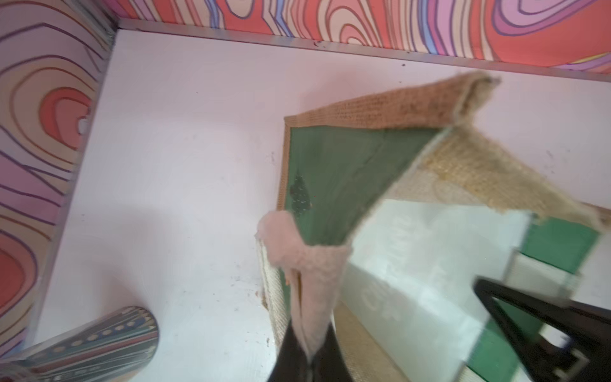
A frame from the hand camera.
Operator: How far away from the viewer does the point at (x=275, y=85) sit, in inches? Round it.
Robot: 15
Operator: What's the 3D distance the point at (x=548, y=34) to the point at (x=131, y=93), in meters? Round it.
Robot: 0.75
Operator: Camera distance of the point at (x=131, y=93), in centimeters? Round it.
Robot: 37
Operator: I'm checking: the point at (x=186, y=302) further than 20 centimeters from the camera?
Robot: yes
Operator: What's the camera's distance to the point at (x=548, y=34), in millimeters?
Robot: 381
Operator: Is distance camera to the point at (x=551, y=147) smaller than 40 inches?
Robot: yes
